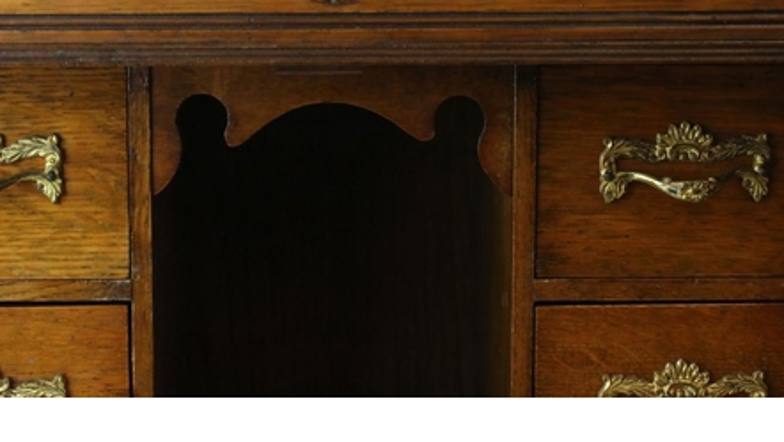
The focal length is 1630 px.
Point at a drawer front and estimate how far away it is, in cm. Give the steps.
Location: (660, 350)
Opposite edges: (536, 352), (783, 347)
Size in the image = sqrt((783 - 536)^2 + (352 - 347)^2) = 247 px
Real size: about 14.2 cm
Depth = focal length * real size / size in the image = 1630 * 14.2 / 247 = 93.7 cm
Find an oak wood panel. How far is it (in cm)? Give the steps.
Location: (334, 87)
Opposite edges: (153, 102), (511, 105)
Size in the image = sqrt((511 - 153)^2 + (105 - 102)^2) = 358 px
Real size: about 20.1 cm
Depth = focal length * real size / size in the image = 1630 * 20.1 / 358 = 91.5 cm
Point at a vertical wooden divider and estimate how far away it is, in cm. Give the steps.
Location: (139, 228)
Opposite edges: (139, 68), (142, 394)
Size in the image = sqrt((142 - 139)^2 + (394 - 68)^2) = 326 px
Real size: about 18.4 cm
Depth = focal length * real size / size in the image = 1630 * 18.4 / 326 = 92.0 cm
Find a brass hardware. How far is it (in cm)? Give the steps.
Location: (685, 151)
Opposite edges: (600, 164), (770, 157)
Size in the image = sqrt((770 - 600)^2 + (164 - 157)^2) = 170 px
Real size: about 9.6 cm
Depth = focal length * real size / size in the image = 1630 * 9.6 / 170 = 92.0 cm
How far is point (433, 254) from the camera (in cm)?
119.9
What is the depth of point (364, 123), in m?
1.193
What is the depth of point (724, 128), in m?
0.920
